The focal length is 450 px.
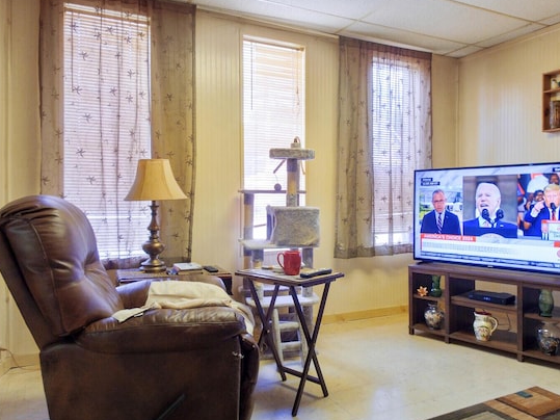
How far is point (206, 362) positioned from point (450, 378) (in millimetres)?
1640

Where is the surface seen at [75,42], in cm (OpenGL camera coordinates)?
(-134, 110, -301)

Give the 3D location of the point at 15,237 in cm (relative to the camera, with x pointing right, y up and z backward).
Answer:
(-95, -10, -166)

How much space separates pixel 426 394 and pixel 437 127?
2.78 m

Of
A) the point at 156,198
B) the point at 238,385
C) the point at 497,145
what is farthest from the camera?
the point at 497,145

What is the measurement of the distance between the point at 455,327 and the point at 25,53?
3565 mm

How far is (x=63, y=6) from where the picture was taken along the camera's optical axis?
9.76 ft

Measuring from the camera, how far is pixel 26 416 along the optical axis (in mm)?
2297

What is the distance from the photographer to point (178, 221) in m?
3.28

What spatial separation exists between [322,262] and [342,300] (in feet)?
1.35

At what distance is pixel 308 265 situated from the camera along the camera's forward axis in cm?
316

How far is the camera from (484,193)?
319cm

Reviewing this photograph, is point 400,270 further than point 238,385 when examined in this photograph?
Yes

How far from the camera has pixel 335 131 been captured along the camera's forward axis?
3.93m

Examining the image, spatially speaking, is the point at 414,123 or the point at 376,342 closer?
the point at 376,342

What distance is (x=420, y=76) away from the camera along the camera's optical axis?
167 inches

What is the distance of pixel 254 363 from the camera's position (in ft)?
6.24

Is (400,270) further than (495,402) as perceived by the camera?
Yes

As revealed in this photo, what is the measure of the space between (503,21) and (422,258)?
78.3 inches

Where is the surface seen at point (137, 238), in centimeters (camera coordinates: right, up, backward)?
(-100, -20, -320)

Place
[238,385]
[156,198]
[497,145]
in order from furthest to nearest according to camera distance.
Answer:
[497,145], [156,198], [238,385]

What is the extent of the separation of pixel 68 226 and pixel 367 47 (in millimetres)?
3070

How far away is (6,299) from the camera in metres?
2.94
